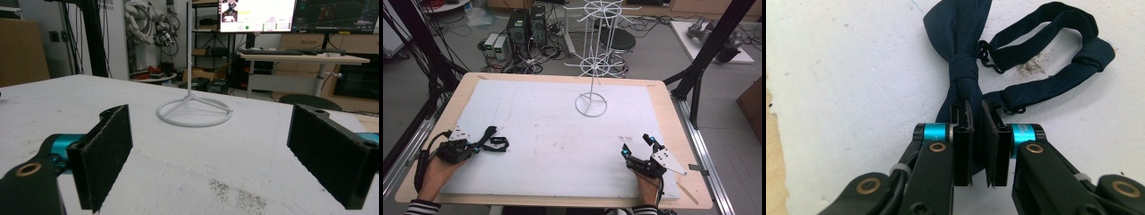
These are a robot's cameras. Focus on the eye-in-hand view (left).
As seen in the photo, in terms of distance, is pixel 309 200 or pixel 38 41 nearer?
pixel 309 200

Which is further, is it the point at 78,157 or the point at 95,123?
the point at 95,123

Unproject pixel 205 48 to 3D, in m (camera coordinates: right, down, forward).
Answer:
(0.286, -1.045, 3.373)

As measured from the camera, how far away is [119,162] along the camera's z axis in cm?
8.5

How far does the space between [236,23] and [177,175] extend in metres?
1.703

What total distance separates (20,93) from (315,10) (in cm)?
186.3

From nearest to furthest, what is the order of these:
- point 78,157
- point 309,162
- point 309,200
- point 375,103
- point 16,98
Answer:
point 78,157 → point 309,162 → point 309,200 → point 16,98 → point 375,103

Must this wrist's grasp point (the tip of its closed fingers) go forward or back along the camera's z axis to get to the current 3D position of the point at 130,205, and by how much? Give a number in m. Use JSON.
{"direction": "forward", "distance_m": 0.047}

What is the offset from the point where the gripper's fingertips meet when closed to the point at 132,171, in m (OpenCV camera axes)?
(-0.067, 0.057, 0.088)

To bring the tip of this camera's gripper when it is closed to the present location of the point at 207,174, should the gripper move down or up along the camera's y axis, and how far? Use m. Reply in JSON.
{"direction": "down", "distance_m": 0.059}

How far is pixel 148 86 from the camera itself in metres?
0.539

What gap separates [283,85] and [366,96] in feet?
3.914

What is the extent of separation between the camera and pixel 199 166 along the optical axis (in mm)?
209

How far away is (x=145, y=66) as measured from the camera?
2.789 metres

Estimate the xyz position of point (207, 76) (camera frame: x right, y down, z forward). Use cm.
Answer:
(25.3, -43.7, 270.1)

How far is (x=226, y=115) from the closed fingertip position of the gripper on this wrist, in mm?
239

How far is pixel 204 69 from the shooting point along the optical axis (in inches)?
117.11

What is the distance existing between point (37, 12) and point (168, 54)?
207.7 centimetres

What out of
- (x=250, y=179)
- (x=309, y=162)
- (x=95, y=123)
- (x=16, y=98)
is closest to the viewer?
(x=309, y=162)

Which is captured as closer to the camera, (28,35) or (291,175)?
(291,175)

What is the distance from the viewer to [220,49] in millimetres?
2951

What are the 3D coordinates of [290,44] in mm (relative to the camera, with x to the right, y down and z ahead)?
(1159, -722, 2186)

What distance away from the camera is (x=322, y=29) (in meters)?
1.495

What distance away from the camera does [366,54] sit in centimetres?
204.0

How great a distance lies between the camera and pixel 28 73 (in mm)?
1306

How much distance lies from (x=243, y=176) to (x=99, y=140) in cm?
16.5

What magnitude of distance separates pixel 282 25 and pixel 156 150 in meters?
1.711
